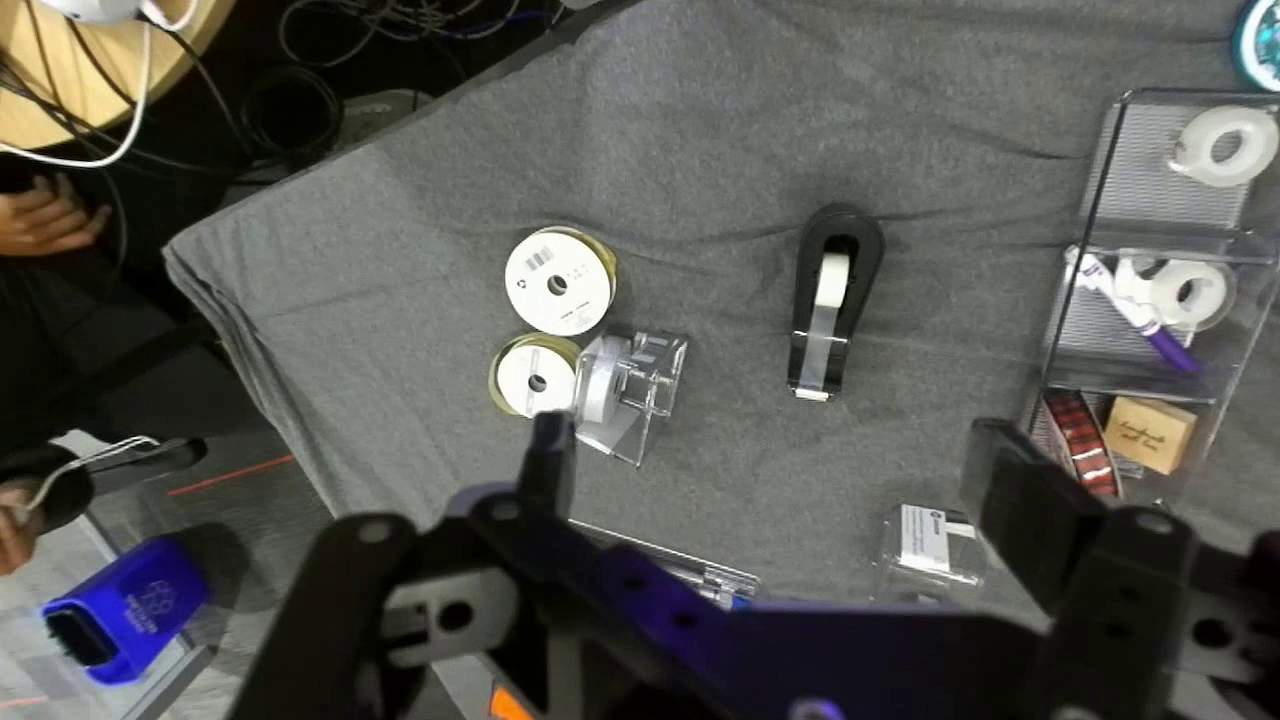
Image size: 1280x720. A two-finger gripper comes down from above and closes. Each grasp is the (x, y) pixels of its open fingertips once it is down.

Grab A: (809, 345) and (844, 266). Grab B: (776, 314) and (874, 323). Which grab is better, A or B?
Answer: B

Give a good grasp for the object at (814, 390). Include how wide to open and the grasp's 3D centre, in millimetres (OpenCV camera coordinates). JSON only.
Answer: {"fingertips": [[783, 290], [873, 308]], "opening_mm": 77, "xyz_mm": [159, -55, 627]}

